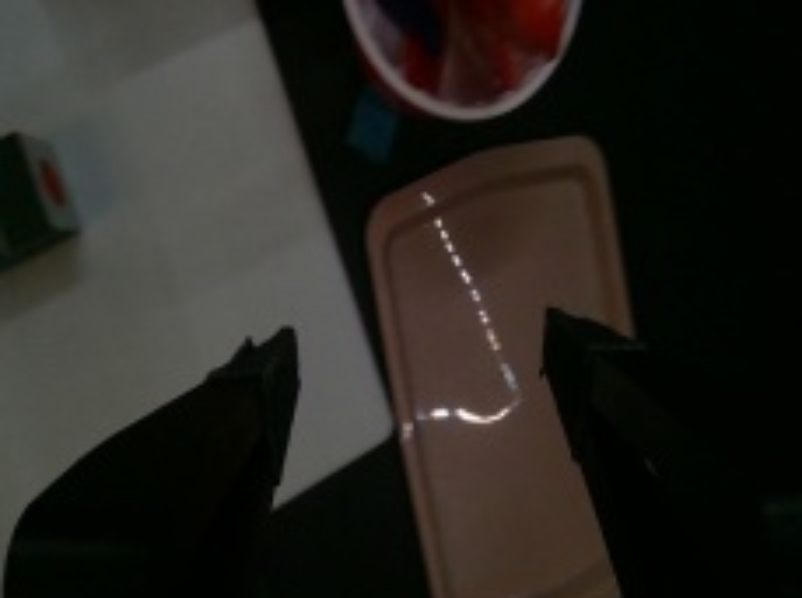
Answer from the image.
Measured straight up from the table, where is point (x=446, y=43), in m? 0.039
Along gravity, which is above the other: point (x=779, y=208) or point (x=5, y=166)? point (x=5, y=166)
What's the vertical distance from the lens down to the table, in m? 0.319
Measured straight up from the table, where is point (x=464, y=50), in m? 0.047
